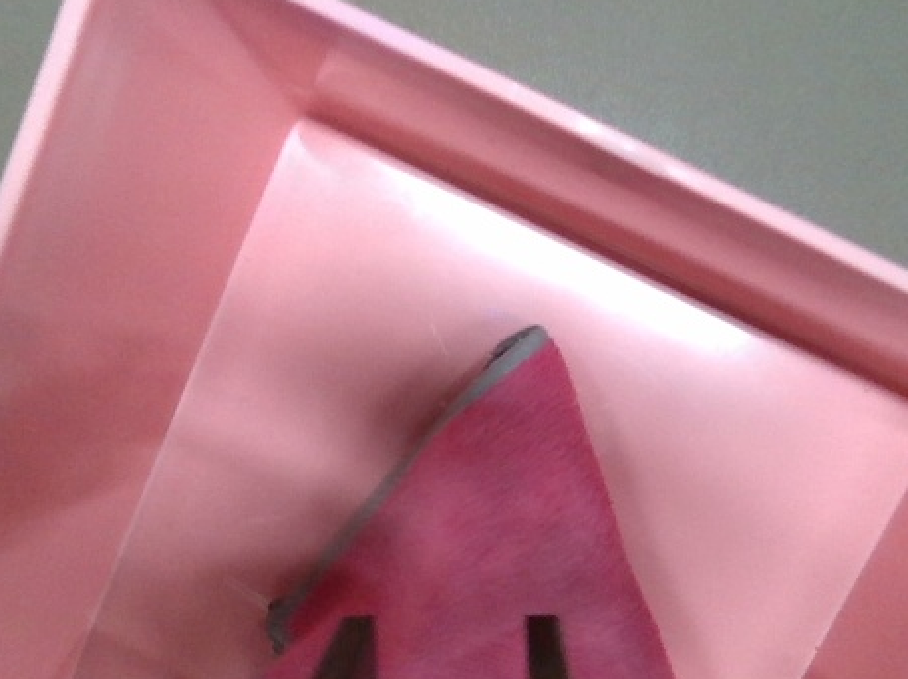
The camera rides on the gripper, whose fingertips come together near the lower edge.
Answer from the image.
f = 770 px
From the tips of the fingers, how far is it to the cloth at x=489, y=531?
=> roughly 7 cm
